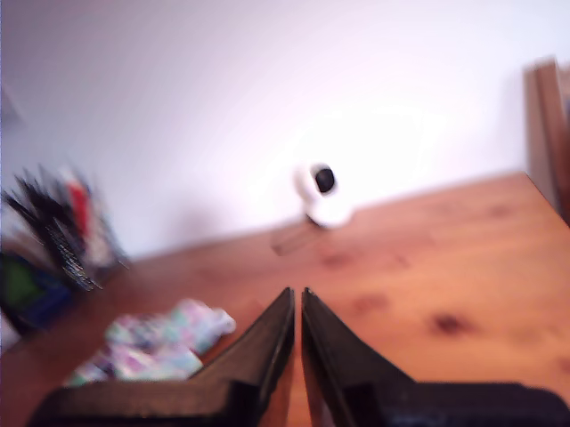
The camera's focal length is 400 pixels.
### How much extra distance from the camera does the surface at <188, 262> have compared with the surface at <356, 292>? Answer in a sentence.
The surface at <188, 262> is more remote from the camera than the surface at <356, 292> by 12.8 inches.

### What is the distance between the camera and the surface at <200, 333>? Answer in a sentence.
The camera is separated from the surface at <200, 333> by 20.9 inches.

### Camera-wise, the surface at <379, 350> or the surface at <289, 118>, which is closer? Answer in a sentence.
Of the surface at <379, 350> and the surface at <289, 118>, nearest the camera position is the surface at <379, 350>.

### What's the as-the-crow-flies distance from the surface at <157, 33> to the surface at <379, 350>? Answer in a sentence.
Measured in 3D, the distance from the surface at <157, 33> to the surface at <379, 350> is 27.4 inches.

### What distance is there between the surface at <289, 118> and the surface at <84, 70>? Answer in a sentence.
The distance from the surface at <289, 118> to the surface at <84, 70> is 17.4 inches.

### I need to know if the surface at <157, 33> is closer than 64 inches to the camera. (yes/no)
yes

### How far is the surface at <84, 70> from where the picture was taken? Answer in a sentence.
The surface at <84, 70> is at a depth of 33.2 inches.

